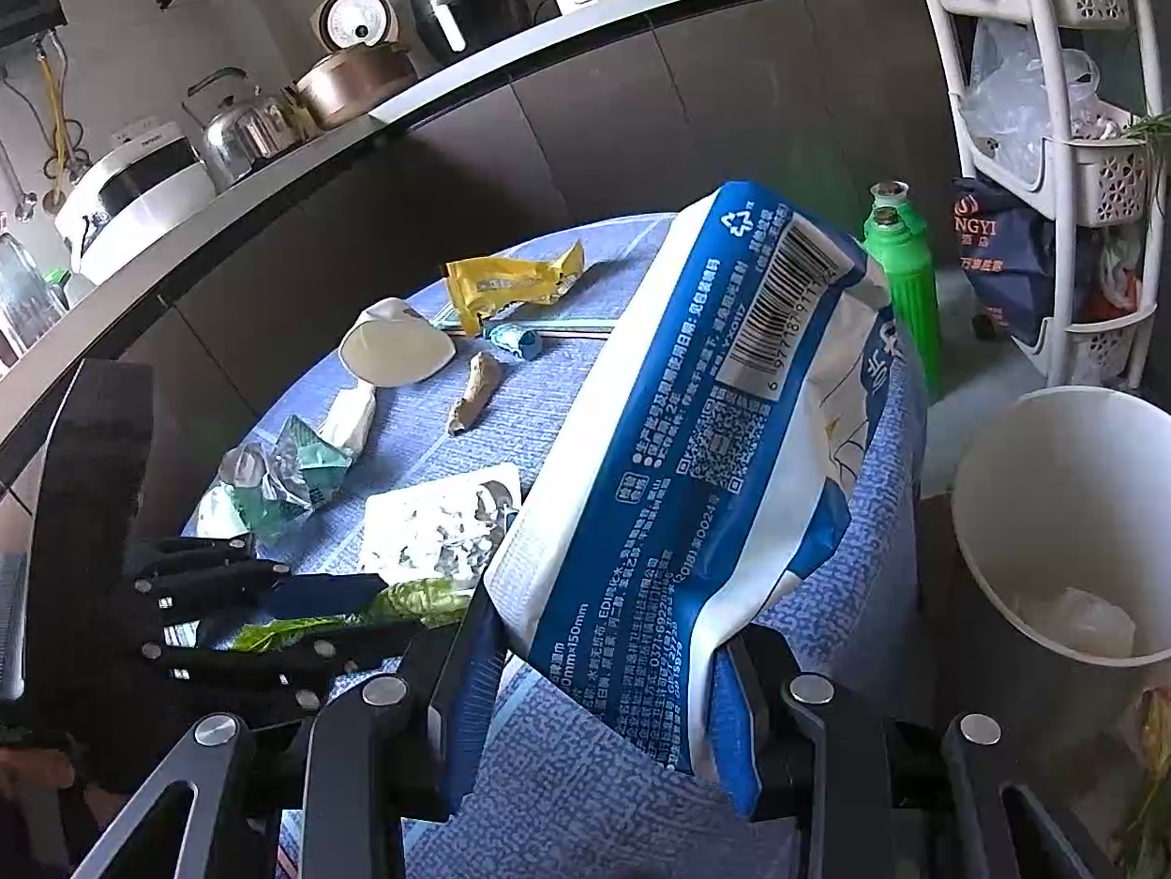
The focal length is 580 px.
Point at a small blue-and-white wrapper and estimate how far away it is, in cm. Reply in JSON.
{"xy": [699, 469], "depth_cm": 9.7}
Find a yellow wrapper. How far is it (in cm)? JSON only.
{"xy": [491, 282], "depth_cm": 38.8}
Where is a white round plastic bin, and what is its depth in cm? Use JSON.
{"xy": [1085, 486], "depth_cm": 29.9}
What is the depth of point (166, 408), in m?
0.571
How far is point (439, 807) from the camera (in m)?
0.065
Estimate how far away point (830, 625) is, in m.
0.165
